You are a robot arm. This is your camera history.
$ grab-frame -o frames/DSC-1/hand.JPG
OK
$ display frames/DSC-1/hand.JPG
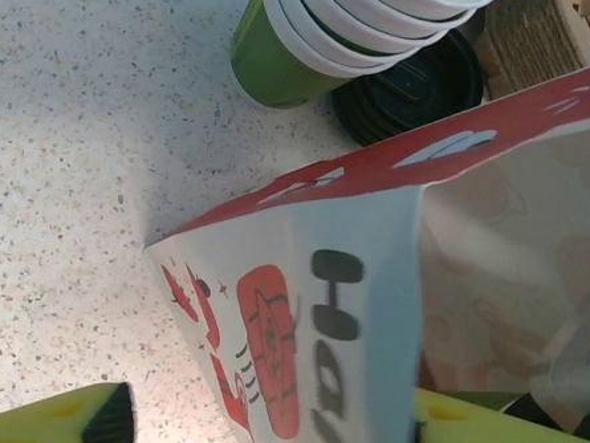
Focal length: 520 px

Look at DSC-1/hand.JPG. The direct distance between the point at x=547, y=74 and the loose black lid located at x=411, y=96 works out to 3.7 in.
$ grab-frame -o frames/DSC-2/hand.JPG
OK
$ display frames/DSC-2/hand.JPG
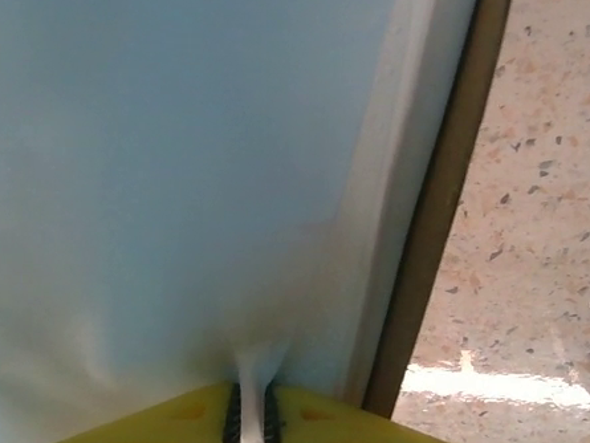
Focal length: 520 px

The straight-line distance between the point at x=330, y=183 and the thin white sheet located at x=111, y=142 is 2.1 in.
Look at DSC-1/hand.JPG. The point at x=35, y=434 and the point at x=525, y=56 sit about 15.1 in from each other.
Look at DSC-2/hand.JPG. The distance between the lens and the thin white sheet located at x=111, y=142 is 4.9 in.
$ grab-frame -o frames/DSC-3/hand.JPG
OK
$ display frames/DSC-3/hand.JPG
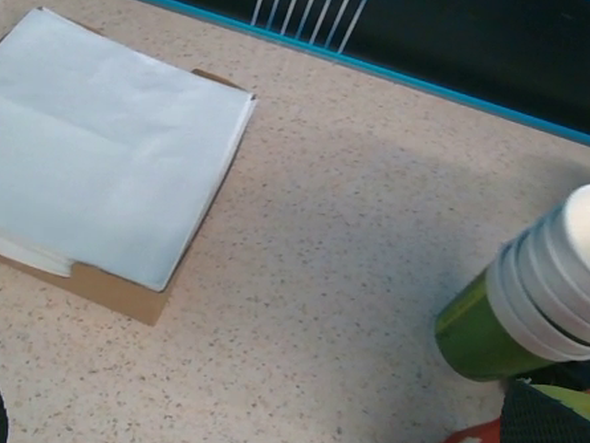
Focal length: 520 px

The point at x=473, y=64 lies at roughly 25.1 in from the camera.
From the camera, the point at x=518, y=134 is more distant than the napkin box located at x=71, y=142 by 11.0 in.
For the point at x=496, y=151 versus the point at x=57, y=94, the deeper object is the point at x=496, y=151.
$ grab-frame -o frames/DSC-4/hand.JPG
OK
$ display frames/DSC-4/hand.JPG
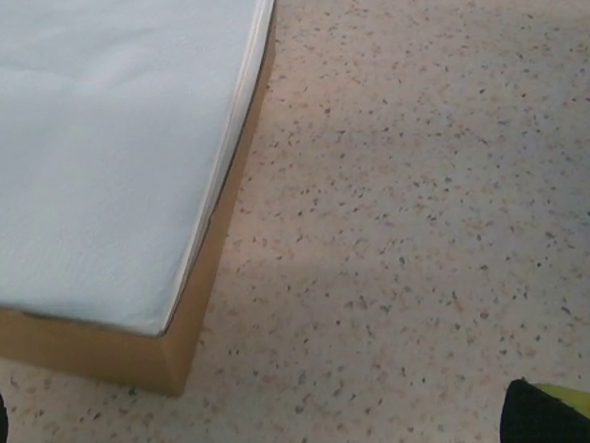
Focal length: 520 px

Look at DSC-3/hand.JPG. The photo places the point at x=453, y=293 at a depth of 18.7 in.
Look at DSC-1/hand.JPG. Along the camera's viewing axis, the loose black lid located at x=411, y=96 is 13.8 in out.
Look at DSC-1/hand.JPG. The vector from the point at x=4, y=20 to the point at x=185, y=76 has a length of 4.4 in.
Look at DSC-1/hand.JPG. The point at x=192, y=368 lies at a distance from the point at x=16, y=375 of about 3.9 in.
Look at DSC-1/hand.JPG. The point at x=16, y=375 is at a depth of 10.7 in.
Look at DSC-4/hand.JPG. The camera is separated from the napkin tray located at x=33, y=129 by 7.1 in.
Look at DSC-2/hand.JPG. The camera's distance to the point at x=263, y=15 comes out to 4.3 in.
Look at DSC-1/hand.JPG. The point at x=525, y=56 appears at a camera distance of 14.4 in.
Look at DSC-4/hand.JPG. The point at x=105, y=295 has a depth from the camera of 5.8 in.
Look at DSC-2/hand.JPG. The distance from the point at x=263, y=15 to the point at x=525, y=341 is 4.1 in.
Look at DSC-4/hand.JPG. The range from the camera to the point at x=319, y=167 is 10.3 in.
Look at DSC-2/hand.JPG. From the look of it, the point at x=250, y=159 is 4.8 in from the camera.
